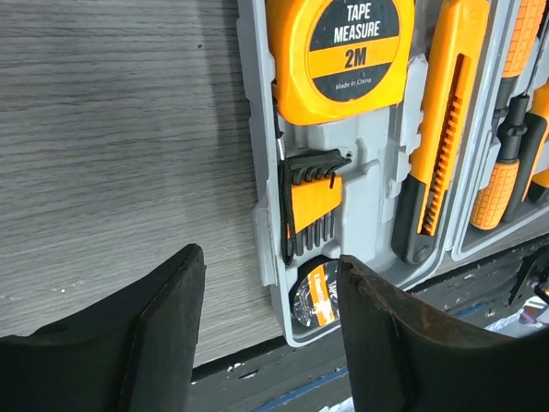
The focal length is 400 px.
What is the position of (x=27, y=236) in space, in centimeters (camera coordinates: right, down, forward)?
(-9.2, 1.2, 14.9)

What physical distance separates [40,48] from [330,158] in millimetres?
116

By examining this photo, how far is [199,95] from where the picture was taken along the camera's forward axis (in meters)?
0.15

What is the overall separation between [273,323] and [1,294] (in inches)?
5.81

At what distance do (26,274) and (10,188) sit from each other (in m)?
0.04

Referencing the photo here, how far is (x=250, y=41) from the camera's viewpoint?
137mm

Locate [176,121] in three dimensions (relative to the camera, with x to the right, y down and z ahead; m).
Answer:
(-0.038, -0.033, 0.155)

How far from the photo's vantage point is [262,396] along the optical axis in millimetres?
284

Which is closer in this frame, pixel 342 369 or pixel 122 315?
pixel 122 315

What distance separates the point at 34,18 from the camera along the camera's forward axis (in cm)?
11.8

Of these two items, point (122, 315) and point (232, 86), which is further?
point (232, 86)

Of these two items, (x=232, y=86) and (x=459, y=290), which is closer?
(x=232, y=86)

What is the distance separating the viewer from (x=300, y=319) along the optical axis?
223 millimetres

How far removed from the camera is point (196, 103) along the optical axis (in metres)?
0.15

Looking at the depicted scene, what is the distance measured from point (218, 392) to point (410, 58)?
223 millimetres

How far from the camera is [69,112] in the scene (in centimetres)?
13.5

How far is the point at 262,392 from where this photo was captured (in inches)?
11.05

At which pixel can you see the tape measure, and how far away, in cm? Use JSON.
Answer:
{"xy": [340, 47], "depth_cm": 14.2}
